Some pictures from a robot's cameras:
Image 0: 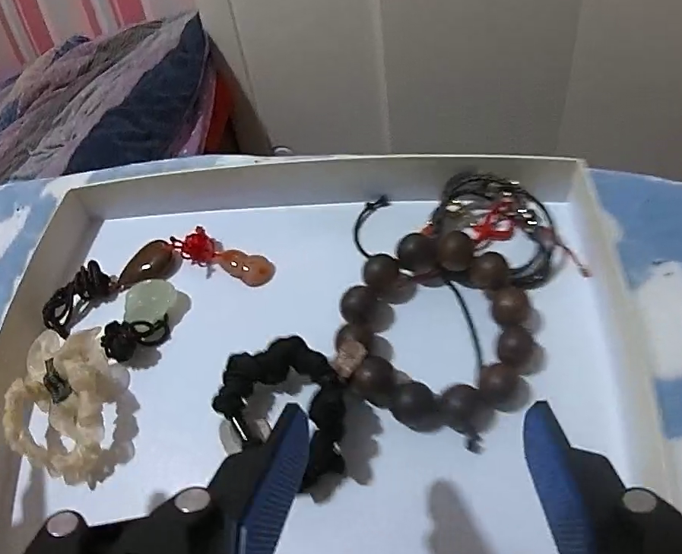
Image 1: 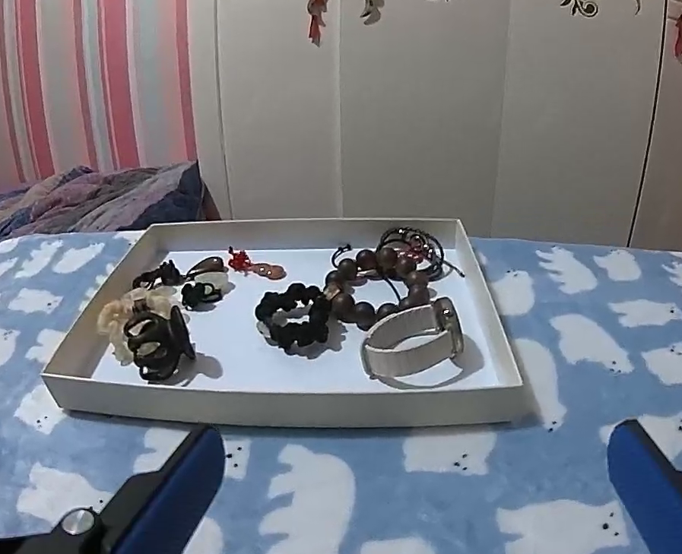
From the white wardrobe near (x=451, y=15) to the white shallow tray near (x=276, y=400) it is 39.6 inches.
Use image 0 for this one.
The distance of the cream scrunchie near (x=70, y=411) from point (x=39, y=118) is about 42.5 inches.
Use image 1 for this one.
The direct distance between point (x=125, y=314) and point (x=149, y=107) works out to 67.0 inches.
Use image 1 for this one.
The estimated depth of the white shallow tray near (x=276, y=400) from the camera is 10.7 inches.
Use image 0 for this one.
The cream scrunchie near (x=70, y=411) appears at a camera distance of 8.0 inches.
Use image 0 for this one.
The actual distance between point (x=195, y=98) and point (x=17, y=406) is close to 32.4 inches.
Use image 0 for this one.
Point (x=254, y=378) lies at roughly 7.9 inches from the camera.
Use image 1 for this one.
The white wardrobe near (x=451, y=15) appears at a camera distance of 37.5 inches.
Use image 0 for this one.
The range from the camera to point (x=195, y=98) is 35.2 inches.
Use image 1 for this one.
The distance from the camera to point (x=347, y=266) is 16.6 inches.
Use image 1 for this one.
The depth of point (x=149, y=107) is 69.3 inches.
